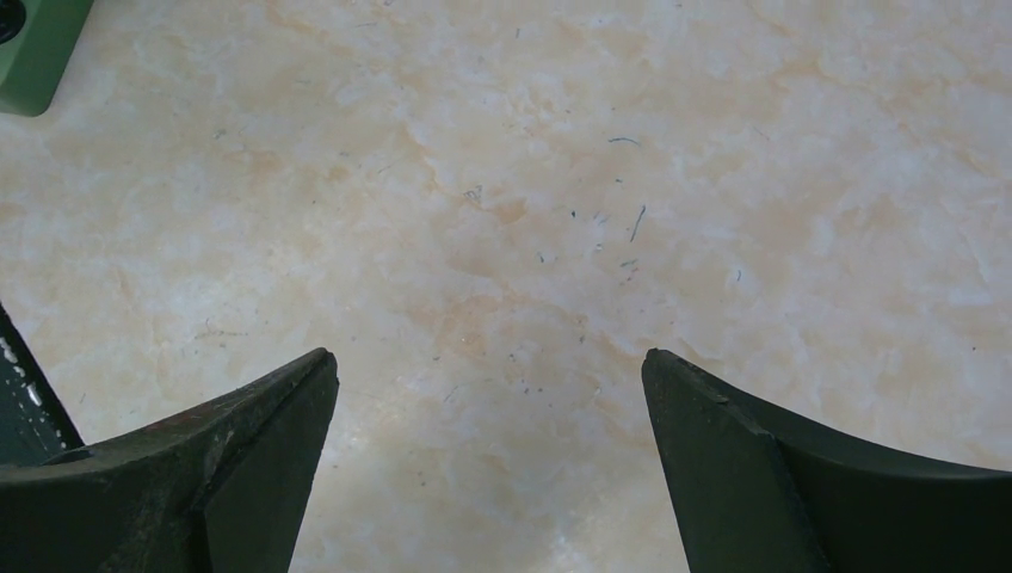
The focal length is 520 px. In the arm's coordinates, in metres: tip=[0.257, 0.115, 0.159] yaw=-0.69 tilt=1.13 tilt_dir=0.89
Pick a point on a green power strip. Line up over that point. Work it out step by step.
Green power strip: pixel (26, 76)
Where the gripper would land: (499, 394)
Error right in the image ≈ -0.302 m
Error up in the image ≈ 0.195 m
Image right, in the arm's axes = (cos(yaw), sin(yaw)) = (cos(-0.69), sin(-0.69)) = (0.771, -0.637)
Image up, in the arm's axes = (-sin(yaw), cos(yaw)) = (0.637, 0.771)
Move = error right * image right + error up * image up = -0.302 * (0.771, -0.637) + 0.195 * (0.637, 0.771) = (-0.109, 0.343) m
Target = tip + move = (0.257, 0.115) + (-0.109, 0.343) = (0.148, 0.458) m
Distance to move = sqrt((-0.109)^2 + 0.343^2) = 0.360 m
Already lined up (within 0.02 m)? 0.360 >= 0.02, so no
